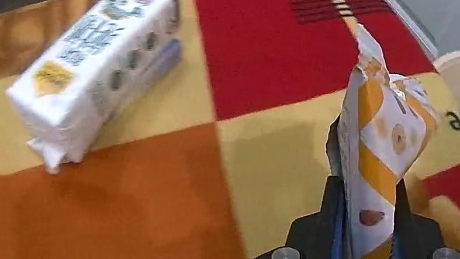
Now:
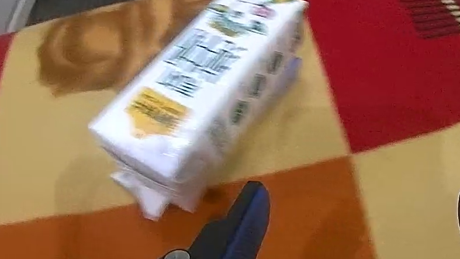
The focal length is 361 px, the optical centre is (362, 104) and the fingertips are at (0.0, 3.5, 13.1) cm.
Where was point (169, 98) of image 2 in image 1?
[63, 67]
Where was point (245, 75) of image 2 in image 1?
[121, 48]
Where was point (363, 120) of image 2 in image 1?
[232, 93]
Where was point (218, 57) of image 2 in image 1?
[103, 35]
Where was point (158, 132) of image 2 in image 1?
[52, 92]
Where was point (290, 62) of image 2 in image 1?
[168, 42]
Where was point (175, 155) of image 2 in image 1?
[61, 108]
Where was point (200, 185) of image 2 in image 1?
[84, 136]
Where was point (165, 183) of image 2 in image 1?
[55, 132]
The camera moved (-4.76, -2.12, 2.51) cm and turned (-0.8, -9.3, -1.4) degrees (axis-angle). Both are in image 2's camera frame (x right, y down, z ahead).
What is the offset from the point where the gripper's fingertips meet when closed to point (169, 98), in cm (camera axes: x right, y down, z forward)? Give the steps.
Match in image 1: (63, 67)
Lens distortion: too large to triangulate
Depth ≈ 12.9 cm
Right of the camera ≈ -7.7 cm
Down from the camera ≈ -0.2 cm
Offset = (right, down, depth) - fingertips = (-7.7, -0.2, 12.9) - (0.0, 3.5, 13.1) = (-7.7, -3.7, -0.2) cm
Would closing now pinch that exact spot? no
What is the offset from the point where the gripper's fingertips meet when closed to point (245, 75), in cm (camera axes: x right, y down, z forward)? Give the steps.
Match in image 1: (121, 48)
Lens distortion: too large to triangulate
Depth ≈ 14.6 cm
Right of the camera ≈ -4.9 cm
Down from the camera ≈ -1.2 cm
Offset = (right, down, depth) - fingertips = (-4.9, -1.2, 14.6) - (0.0, 3.5, 13.1) = (-4.9, -4.7, 1.5) cm
Would closing now pinch that exact spot? no
